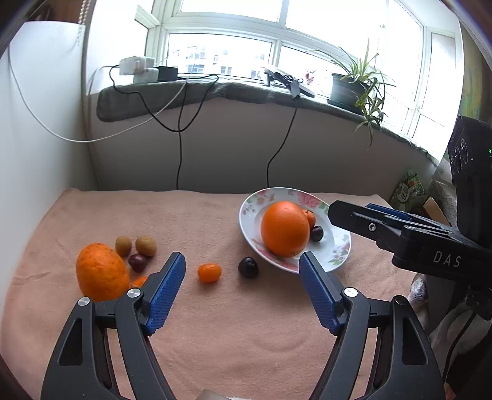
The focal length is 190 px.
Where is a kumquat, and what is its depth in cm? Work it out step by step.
Position in the image: (209, 272)
Endpoints: (197, 273), (221, 273)
Size in the image = 221 - 197 = 24 px
Real size ≈ 2.7 cm
Distance from the camera = focal length × real size / size in the image = 190 × 2.7 / 24 = 21.4 cm
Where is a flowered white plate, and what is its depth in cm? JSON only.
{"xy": [338, 246], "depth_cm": 25.2}
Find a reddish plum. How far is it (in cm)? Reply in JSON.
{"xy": [137, 262], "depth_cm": 19.9}
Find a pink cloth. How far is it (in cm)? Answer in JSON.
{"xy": [184, 222], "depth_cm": 28.0}
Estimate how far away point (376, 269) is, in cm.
24.6
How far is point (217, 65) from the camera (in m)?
0.925
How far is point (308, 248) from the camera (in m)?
0.270
